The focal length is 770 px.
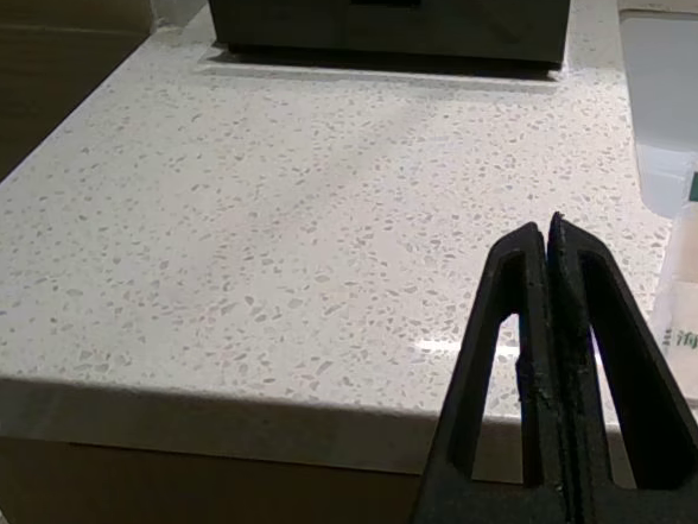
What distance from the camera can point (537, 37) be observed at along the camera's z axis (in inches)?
17.69

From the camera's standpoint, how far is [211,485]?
0.344 metres

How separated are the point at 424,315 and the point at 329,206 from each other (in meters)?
0.089

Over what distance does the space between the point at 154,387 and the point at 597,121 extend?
277 mm

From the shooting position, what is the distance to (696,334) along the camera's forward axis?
0.284 m

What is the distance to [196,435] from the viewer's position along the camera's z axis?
1.018ft

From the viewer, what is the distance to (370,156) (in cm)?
40.9

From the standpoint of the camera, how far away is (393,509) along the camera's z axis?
330mm

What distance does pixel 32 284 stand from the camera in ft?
1.159

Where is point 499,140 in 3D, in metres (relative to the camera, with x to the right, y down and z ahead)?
(0.082, -0.066, 0.415)

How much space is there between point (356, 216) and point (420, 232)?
0.033 metres

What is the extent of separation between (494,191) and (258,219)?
4.49 inches

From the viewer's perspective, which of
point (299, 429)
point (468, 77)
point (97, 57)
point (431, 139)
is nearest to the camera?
point (299, 429)

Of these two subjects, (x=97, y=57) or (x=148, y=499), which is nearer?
(x=148, y=499)

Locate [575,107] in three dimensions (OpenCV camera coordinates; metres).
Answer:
(0.132, -0.090, 0.439)

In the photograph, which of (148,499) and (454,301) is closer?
(454,301)

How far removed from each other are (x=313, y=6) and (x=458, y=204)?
0.172m

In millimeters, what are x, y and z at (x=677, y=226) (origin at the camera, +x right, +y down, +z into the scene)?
(154, -17, 343)

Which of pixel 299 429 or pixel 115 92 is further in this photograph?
pixel 115 92

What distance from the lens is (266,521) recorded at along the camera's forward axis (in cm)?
35.5

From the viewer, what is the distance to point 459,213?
0.365 meters

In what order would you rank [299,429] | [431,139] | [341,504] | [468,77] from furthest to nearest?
[468,77]
[431,139]
[341,504]
[299,429]

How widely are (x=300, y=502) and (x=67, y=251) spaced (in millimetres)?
153
